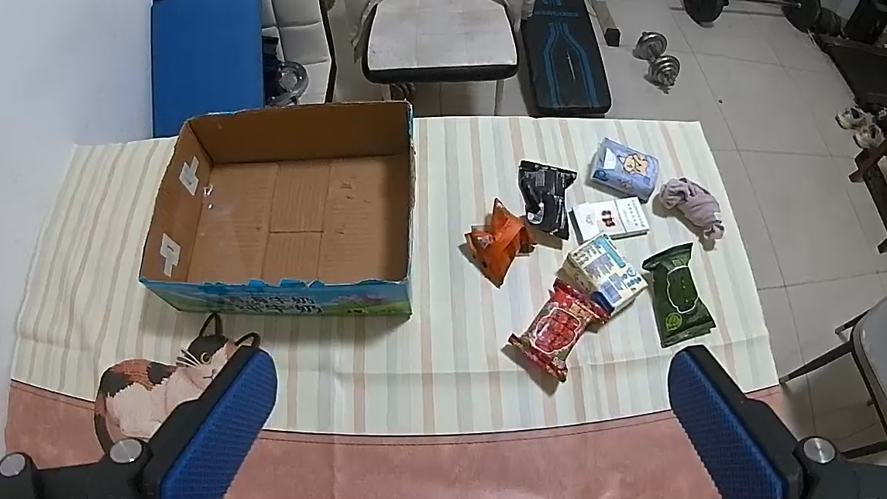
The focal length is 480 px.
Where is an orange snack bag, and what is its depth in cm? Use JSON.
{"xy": [497, 239], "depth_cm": 57.7}
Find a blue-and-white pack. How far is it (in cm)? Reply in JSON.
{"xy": [606, 272], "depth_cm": 55.8}
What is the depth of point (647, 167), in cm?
66.1
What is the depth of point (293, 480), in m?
0.426
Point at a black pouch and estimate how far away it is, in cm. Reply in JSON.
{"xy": [546, 198], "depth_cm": 62.9}
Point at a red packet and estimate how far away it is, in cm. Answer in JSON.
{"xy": [558, 326], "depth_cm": 53.7}
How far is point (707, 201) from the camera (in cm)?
63.1
